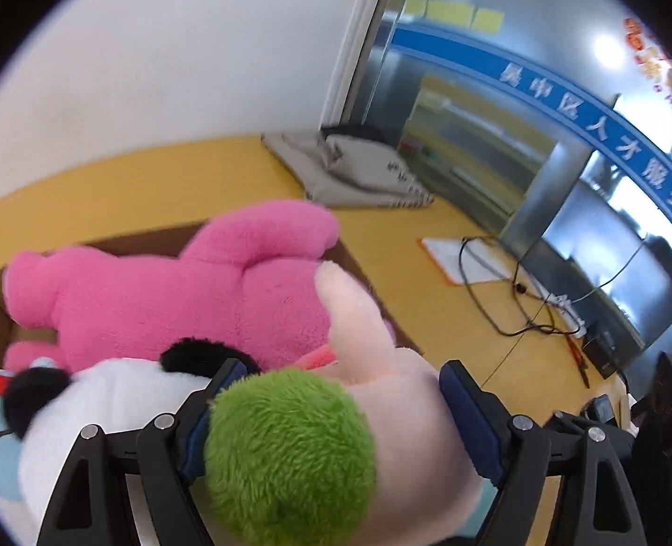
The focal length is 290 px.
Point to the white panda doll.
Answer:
(105,409)

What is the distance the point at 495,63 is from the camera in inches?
17.85

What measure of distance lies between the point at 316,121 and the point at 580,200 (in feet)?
2.526

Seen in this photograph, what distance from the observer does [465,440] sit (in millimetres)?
79

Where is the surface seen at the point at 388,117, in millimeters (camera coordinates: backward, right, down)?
(-766, 155, -464)

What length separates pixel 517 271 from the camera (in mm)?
513

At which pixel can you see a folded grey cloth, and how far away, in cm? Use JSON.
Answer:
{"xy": [354, 174], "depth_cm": 53.1}

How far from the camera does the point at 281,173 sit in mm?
550

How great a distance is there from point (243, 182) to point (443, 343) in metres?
0.423

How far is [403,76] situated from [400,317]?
70.4 centimetres

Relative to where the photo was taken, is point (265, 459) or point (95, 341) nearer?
point (265, 459)

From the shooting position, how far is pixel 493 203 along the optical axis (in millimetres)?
598

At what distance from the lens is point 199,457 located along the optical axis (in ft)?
0.211

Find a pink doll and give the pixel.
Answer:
(190, 287)

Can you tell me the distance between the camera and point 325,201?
1.607ft

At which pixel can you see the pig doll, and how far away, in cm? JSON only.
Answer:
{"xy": [387, 437], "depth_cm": 8.1}

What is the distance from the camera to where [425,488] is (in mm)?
73

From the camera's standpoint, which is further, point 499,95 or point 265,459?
point 499,95

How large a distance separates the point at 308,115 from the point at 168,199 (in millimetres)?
567

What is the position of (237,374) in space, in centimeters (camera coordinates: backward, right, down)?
(-10.0, -3.7, 3.8)

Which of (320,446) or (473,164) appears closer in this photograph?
(320,446)
